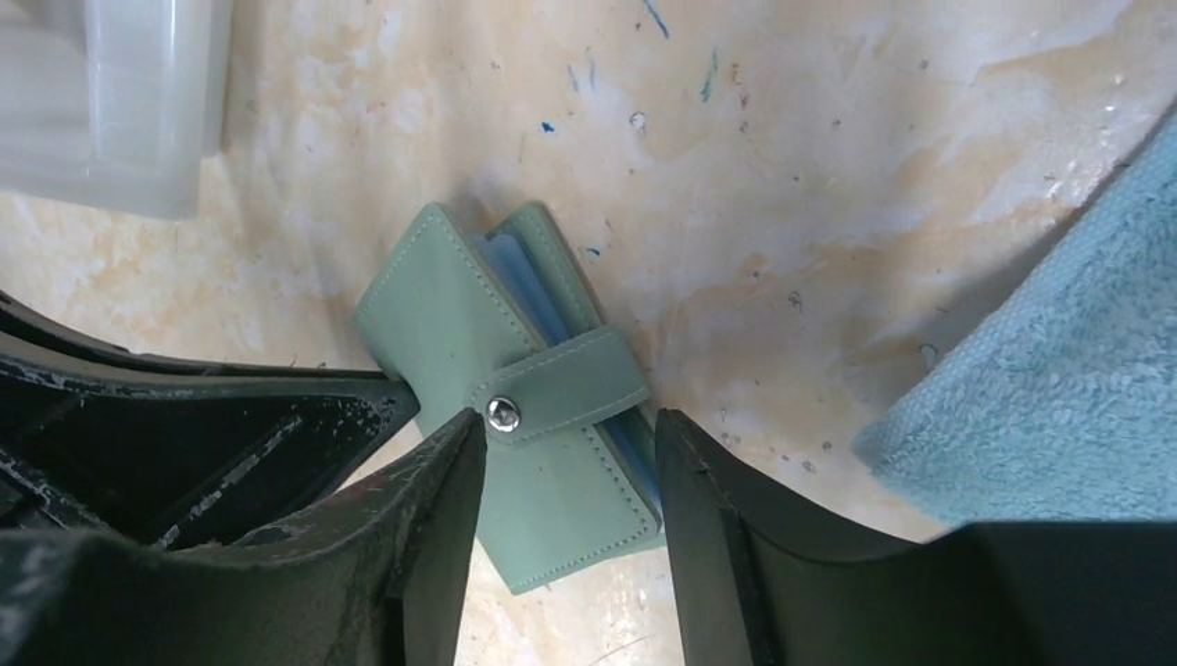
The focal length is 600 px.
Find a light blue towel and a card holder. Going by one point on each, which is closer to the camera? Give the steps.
Light blue towel: at (1031, 433), depth ≈ 10.0 cm
Card holder: at (479, 325), depth ≈ 16.3 cm
Compare the depths: 10.0 < 16.3
Answer: light blue towel
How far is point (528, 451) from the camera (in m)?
0.162
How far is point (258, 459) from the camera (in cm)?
16.8
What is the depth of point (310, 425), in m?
0.177
